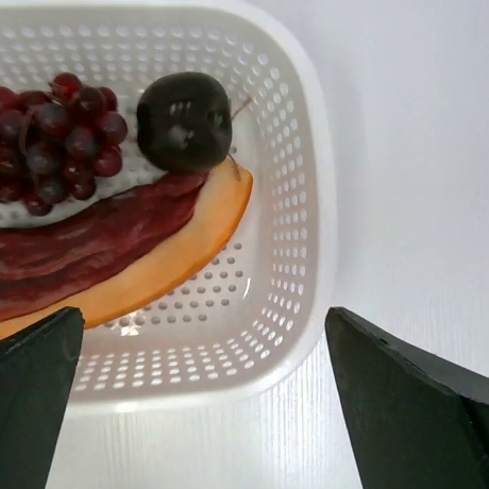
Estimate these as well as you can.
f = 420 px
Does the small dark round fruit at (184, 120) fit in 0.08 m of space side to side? Yes.
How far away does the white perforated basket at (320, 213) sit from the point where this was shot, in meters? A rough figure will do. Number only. 0.24
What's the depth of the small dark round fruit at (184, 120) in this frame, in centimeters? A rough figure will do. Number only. 26
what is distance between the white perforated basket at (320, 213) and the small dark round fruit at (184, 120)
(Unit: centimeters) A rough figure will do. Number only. 10
